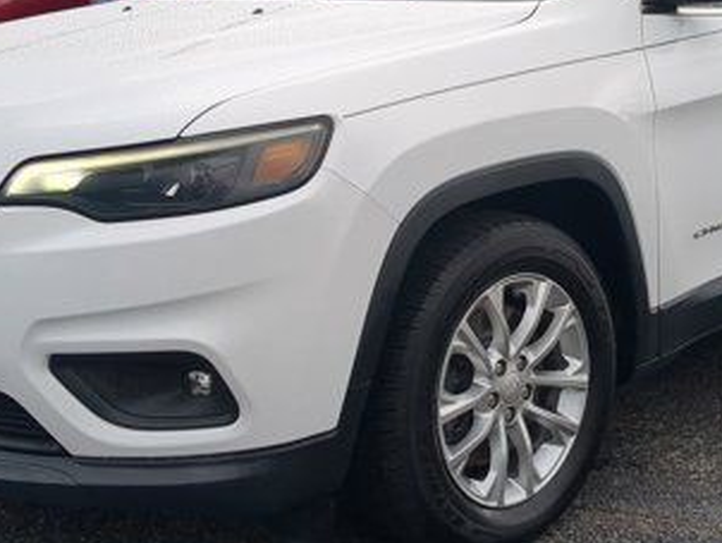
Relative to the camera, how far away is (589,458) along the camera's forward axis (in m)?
3.35

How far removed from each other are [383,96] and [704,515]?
1.34 m

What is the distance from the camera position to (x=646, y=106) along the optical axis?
333 cm

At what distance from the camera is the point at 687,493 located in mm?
3519

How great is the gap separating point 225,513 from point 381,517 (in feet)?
1.35

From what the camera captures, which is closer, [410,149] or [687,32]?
[410,149]

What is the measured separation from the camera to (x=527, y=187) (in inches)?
125

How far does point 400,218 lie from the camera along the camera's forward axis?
9.23 ft

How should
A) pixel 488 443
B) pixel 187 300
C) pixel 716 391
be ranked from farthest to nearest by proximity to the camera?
pixel 716 391, pixel 488 443, pixel 187 300

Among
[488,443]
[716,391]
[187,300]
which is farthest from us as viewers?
[716,391]

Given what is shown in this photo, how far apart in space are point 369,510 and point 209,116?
3.03ft

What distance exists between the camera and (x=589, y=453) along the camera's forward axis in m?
3.34

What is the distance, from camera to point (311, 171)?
2.70 m

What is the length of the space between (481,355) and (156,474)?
0.77 meters

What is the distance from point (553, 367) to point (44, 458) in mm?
1180

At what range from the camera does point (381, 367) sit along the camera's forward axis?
2884 mm

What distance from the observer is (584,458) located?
3.33m

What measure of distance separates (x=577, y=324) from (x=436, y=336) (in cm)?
50

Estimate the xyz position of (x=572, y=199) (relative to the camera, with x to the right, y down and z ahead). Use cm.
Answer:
(50, -17, 331)

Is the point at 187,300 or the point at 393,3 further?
the point at 393,3

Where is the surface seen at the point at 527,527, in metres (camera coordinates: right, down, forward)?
(0.38, 0.58, 3.20)

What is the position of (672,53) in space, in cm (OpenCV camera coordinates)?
(78, -54, 343)

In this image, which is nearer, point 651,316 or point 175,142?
point 175,142
